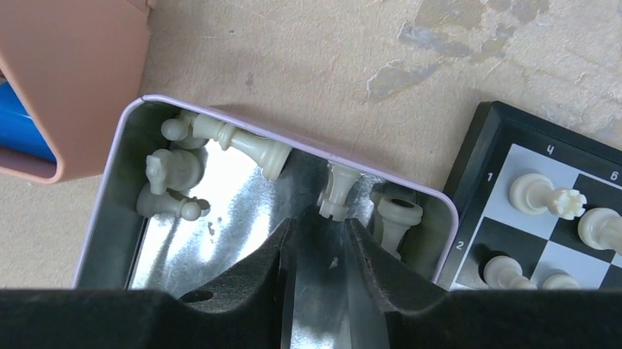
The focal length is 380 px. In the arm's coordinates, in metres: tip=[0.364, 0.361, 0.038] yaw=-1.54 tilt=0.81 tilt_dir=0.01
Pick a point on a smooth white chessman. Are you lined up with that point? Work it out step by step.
Smooth white chessman: pixel (537, 198)
Spot straight below the gripper: (320, 217)
Error right in the image: about 0.087 m
Error up in the image: about 0.010 m
Image right, in the arm's axes = (cos(yaw), sin(yaw)) = (cos(-1.54), sin(-1.54)) = (0.031, -1.000)
Image up, in the arm's axes = (-sin(yaw), cos(yaw)) = (1.000, 0.031)
Move = error right * image right + error up * image up = 0.087 * (0.031, -1.000) + 0.010 * (1.000, 0.031) = (0.013, -0.087) m
New position = tip + move = (0.364, 0.361) + (0.013, -0.087) = (0.377, 0.274) m
Length of the move = sqrt(0.013^2 + (-0.087)^2) = 0.088 m
Lined up (within 0.02 m)? 0.088 >= 0.02, so no
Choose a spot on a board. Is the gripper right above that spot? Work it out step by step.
Board: pixel (517, 145)
Spot straight below the gripper: (320, 217)
Error right in the image: about 0.083 m
Error up in the image: about 0.031 m
Image right, in the arm's axes = (cos(yaw), sin(yaw)) = (cos(-1.54), sin(-1.54)) = (0.031, -1.000)
Image up, in the arm's axes = (-sin(yaw), cos(yaw)) = (1.000, 0.031)
Move = error right * image right + error up * image up = 0.083 * (0.031, -1.000) + 0.031 * (1.000, 0.031) = (0.034, -0.082) m
New position = tip + move = (0.364, 0.361) + (0.034, -0.082) = (0.398, 0.279) m
Length of the move = sqrt(0.034^2 + (-0.082)^2) = 0.089 m
Lined up (within 0.02 m)? 0.089 >= 0.02, so no
